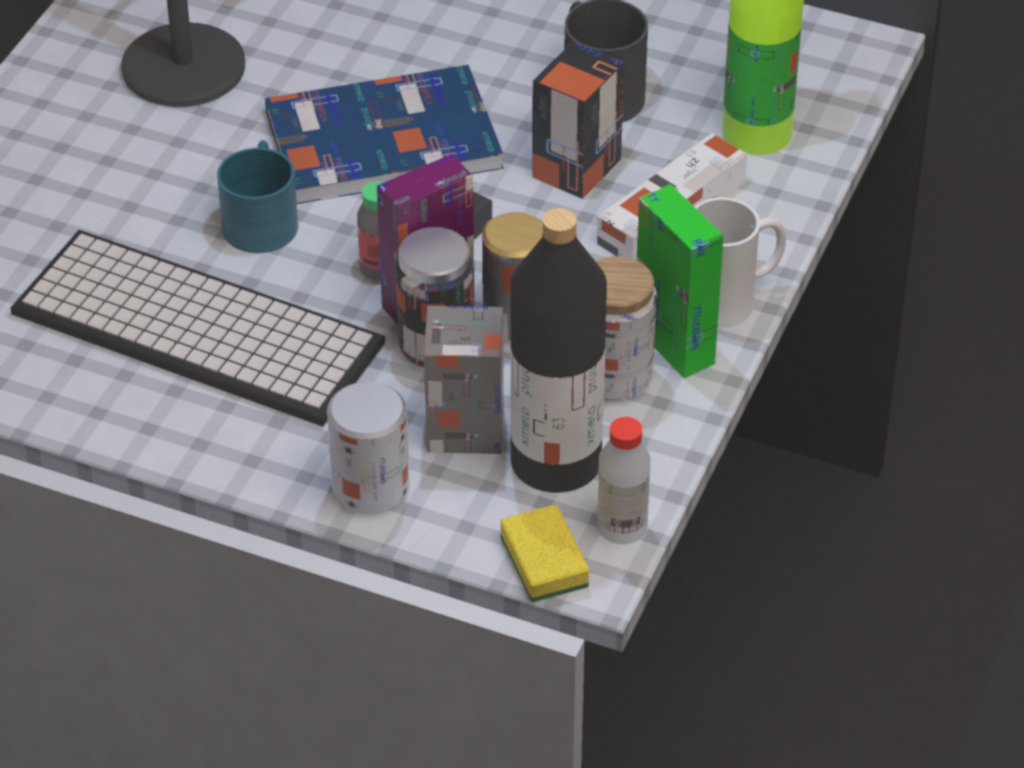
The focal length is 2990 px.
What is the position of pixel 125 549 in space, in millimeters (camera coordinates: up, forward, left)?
(-149, 2686, 347)

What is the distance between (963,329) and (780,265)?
1.022 meters

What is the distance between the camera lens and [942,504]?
3.810 metres

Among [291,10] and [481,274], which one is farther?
[291,10]

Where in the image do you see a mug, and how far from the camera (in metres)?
(258, 199), 3.030 metres

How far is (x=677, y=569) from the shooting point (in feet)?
12.248

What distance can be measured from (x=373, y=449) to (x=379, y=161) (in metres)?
0.489

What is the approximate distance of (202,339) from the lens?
2.969 metres

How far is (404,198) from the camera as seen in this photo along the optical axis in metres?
2.893

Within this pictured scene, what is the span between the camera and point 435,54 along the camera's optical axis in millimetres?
3309

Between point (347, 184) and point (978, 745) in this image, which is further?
point (978, 745)

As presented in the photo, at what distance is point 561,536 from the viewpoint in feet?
9.097

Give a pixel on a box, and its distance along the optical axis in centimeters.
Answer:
[681, 277], 287.0 centimeters

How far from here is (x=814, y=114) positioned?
10.619 ft

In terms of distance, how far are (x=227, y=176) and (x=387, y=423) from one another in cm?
44.8

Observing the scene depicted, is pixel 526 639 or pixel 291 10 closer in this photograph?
pixel 526 639

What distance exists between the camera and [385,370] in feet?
9.720

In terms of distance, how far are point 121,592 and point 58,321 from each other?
37.4cm

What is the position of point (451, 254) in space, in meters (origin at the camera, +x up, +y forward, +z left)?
(0.125, 2.888, 0.058)
